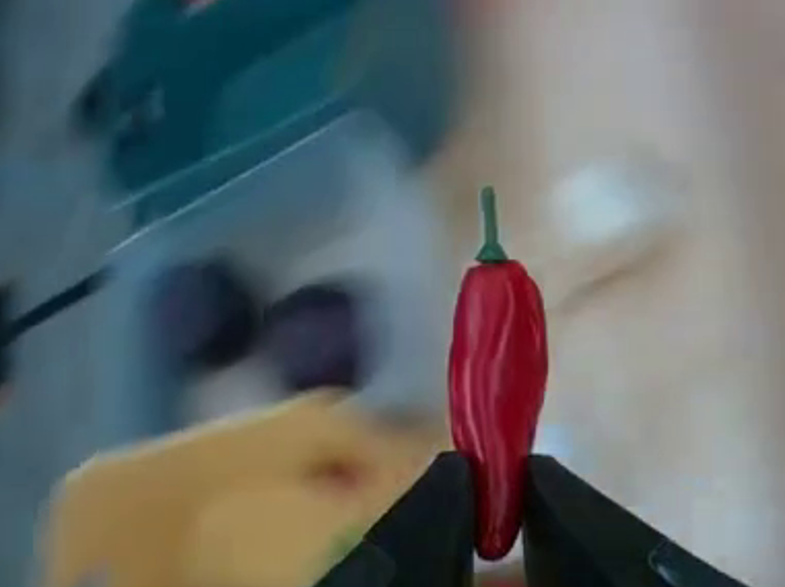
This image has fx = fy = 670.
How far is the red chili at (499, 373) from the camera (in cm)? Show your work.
Actual size ~ 1.6 cm
Endpoints: (450, 373), (544, 373)
Size in pixels = 544 - 450 = 94 px
Distance = focal length * actual size / size in pixels = 670 * 1.6 / 94 = 11.4 cm
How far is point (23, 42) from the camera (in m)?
2.812
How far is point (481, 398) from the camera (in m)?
0.106
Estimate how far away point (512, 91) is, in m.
0.325
